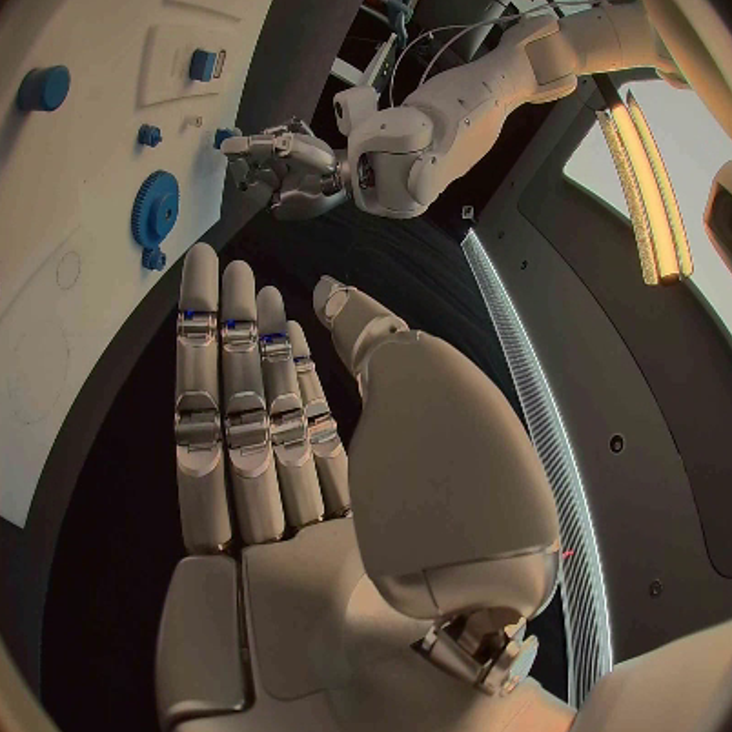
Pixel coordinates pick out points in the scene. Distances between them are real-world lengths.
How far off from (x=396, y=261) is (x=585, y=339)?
1447 mm

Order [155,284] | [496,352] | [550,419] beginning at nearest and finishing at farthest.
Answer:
[155,284] < [550,419] < [496,352]

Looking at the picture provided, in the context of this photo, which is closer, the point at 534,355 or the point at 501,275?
the point at 534,355

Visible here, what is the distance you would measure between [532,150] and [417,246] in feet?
6.434

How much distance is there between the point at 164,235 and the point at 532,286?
2.444 m

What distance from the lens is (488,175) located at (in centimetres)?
256.9

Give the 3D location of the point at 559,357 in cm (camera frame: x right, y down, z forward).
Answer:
(142.5, -5.5, 146.2)

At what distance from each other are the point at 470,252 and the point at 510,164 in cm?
113.7

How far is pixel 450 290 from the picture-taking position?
79.81 inches

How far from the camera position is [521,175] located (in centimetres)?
224.1

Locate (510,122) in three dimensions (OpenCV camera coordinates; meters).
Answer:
(1.756, -2.389, 2.106)

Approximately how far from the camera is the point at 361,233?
1635 millimetres

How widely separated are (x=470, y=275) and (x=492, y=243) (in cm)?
45.8

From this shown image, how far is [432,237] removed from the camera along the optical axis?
252.2 cm

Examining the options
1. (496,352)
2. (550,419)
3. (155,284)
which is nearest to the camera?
(155,284)

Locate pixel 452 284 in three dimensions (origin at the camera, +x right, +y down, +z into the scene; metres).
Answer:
(0.798, -0.602, 2.132)

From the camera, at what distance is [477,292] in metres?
2.483

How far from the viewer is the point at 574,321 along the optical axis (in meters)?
1.394

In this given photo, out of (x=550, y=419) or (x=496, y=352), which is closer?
(x=550, y=419)

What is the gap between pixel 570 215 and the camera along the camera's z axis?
1535mm

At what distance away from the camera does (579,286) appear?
54.59 inches

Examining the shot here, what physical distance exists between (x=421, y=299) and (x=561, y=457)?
1.298m
